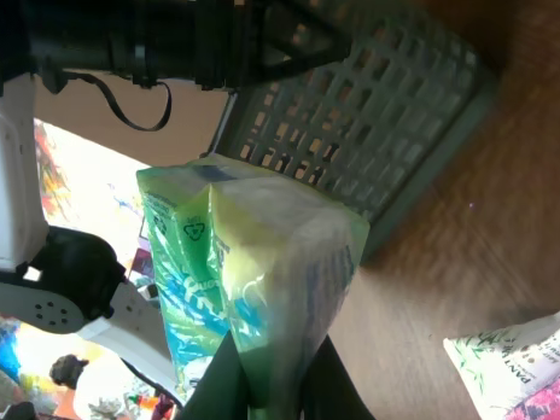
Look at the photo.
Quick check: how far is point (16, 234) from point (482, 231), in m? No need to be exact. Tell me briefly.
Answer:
Approximately 0.44 meters.
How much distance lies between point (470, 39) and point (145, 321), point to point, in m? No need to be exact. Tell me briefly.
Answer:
About 0.56 meters.
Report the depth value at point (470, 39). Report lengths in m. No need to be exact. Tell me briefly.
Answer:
About 0.55 meters from the camera.
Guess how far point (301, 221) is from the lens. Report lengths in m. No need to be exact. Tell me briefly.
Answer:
It's 0.08 meters away.
